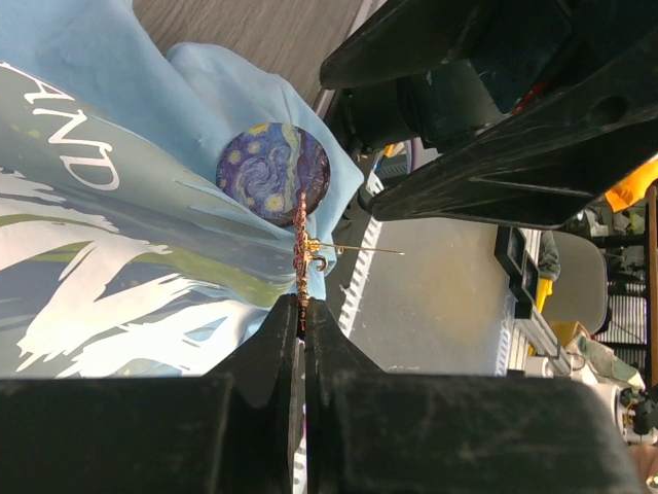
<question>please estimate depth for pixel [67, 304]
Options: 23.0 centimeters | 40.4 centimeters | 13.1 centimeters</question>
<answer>23.0 centimeters</answer>
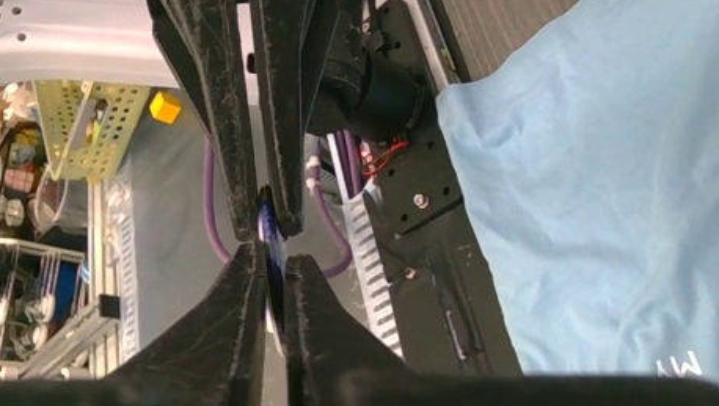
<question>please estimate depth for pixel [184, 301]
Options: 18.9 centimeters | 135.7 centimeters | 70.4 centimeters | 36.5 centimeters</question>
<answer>70.4 centimeters</answer>
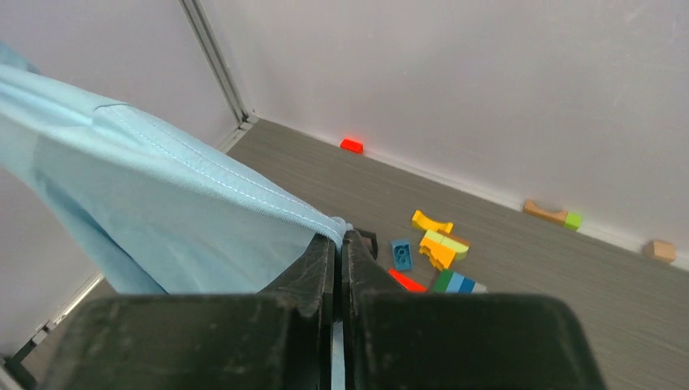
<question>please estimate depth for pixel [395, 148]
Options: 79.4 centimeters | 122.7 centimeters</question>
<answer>79.4 centimeters</answer>
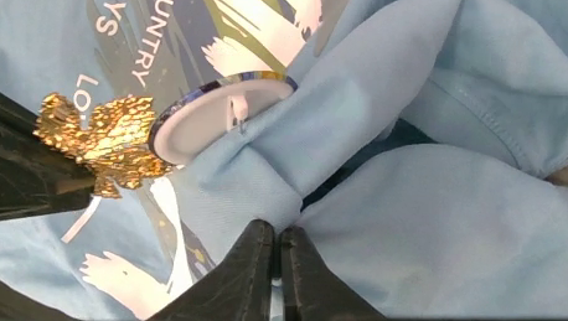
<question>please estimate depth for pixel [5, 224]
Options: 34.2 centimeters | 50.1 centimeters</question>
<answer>34.2 centimeters</answer>
